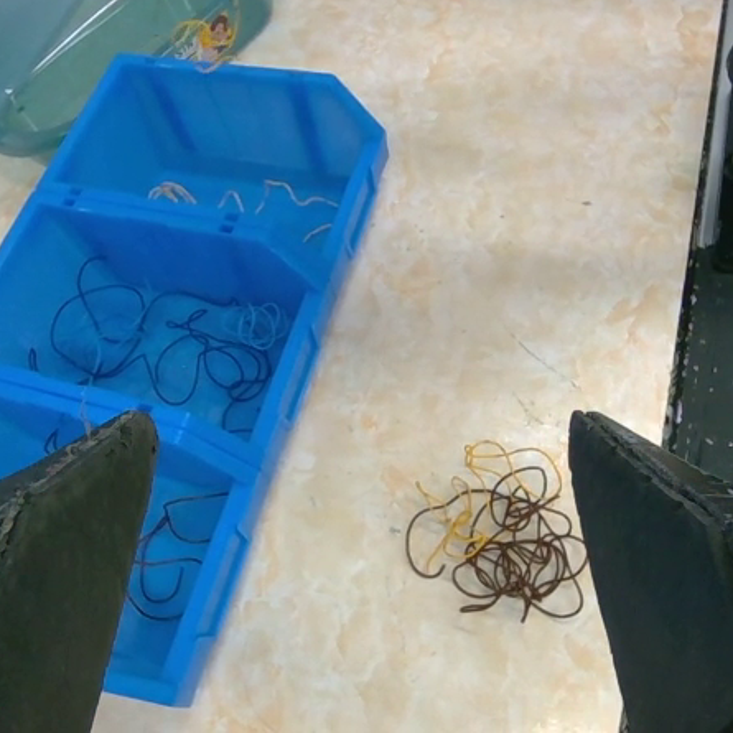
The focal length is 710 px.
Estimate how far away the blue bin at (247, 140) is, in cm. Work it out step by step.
Real size ~ 25.1 cm
Opposite edges: (92, 96), (372, 205)
Apparent size = sqrt((372 - 92)**2 + (205 - 96)**2) = 300 px
Distance = focal length * real size / apparent size = 710 * 25.1 / 300 = 59.4 cm
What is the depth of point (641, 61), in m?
0.666
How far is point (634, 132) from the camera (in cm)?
63.0
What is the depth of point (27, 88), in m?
0.785
